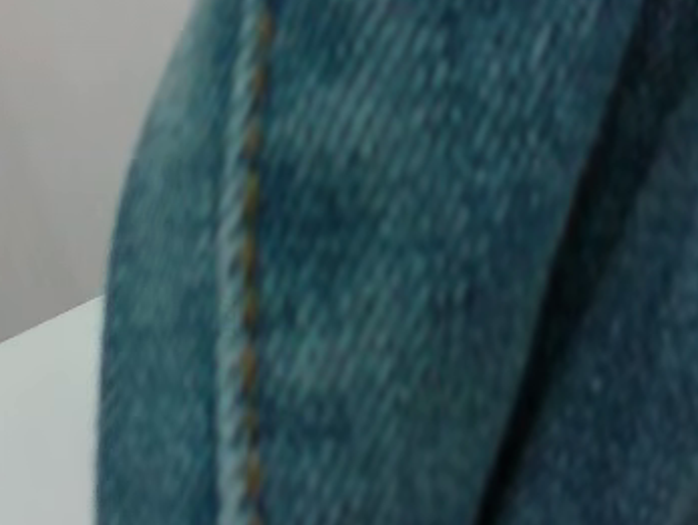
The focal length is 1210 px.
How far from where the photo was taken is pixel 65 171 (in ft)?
2.770

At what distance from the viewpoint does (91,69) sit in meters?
0.767

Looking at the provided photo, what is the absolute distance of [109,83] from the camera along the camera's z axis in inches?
30.09

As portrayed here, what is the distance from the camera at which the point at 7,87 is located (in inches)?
32.41

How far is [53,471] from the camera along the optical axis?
489 mm

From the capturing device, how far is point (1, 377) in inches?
22.93

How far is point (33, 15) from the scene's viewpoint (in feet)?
2.515

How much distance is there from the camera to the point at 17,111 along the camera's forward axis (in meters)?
0.833

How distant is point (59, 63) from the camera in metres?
0.780
